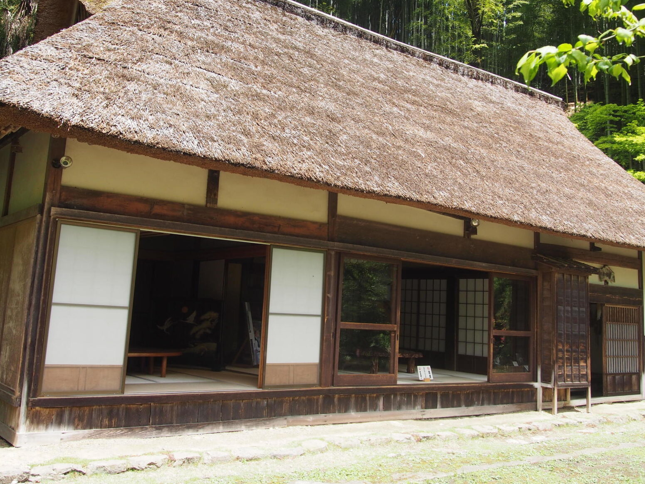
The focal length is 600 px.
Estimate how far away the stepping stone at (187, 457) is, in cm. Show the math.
Edges: (169, 459), (201, 455)
Physical span ≈ 22.7 cm
Apparent span = √((201 − 169)² + (459 − 455)²) = 32 px
Depth = focal length × physical span / apparent span = 600 × 22.7 / 32 = 425.6 cm
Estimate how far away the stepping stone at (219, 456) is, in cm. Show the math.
Edges: (202, 457), (233, 457)
Physical span ≈ 22.2 cm
Apparent span = 233 − 202 = 31 px
Depth = focal length × physical span / apparent span = 600 × 22.2 / 31 = 429.7 cm
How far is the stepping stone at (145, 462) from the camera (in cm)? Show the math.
Edges: (128, 464), (168, 459)
Physical span ≈ 27.3 cm
Apparent span = √((168 − 128)² + (464 − 459)²) = 40 px
Depth = focal length × physical span / apparent span = 600 × 27.3 / 40 = 409.5 cm
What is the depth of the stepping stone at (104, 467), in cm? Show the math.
Edges: (86, 467), (129, 466)
Physical span ≈ 28.2 cm
Apparent span = √((129 − 86)² + (467 − 466)²) = 43 px
Depth = focal length × physical span / apparent span = 600 × 28.2 / 43 = 393.5 cm
